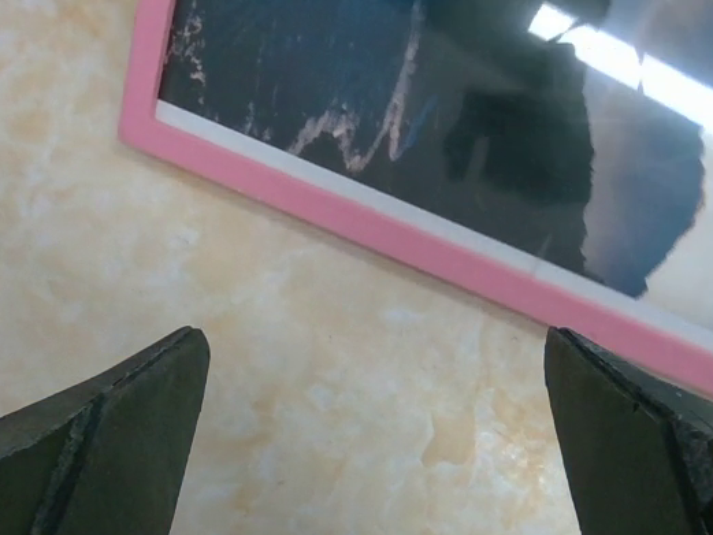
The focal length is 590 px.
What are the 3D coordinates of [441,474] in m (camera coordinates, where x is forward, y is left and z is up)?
(0.333, -0.048, -0.117)

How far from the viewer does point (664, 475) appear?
3.46 inches

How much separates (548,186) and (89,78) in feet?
1.01

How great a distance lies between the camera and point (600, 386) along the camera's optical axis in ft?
0.37

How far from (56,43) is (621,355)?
41.8 cm

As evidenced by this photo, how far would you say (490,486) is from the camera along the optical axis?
33.0 cm

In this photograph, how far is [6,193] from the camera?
0.39 metres

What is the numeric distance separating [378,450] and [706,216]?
216mm

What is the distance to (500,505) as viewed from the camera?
1.074 ft

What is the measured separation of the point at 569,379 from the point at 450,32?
0.23 m

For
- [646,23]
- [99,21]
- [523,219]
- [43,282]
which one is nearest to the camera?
[646,23]

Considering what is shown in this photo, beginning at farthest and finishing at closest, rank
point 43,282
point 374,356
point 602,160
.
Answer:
point 43,282 → point 374,356 → point 602,160

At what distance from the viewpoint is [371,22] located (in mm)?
312

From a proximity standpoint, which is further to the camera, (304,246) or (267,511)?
(304,246)

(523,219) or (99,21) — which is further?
(99,21)

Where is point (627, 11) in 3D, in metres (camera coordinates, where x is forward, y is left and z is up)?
(0.277, -0.130, 0.122)

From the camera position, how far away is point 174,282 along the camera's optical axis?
0.37 m

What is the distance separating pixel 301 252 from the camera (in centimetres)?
36.6

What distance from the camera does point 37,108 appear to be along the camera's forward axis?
401 millimetres

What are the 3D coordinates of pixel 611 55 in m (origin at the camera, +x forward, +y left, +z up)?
(0.284, -0.125, 0.104)

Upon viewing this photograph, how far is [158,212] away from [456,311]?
0.647 ft

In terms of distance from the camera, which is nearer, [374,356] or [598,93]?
[598,93]

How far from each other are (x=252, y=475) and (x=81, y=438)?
271mm
